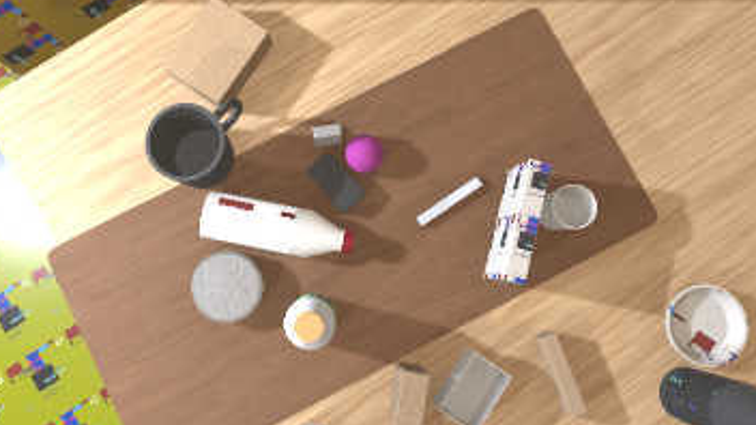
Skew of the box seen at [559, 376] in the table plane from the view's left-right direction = 69 deg
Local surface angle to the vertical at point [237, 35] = 90 deg
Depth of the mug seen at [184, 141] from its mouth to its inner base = 11.2 centimeters
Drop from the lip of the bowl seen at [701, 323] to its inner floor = 1.8 centimeters
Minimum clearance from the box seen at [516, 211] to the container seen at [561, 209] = 1.7 centimeters
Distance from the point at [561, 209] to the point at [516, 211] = 12.0 centimeters
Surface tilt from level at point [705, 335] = 0 deg
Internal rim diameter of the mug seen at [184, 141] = 7.8 centimeters
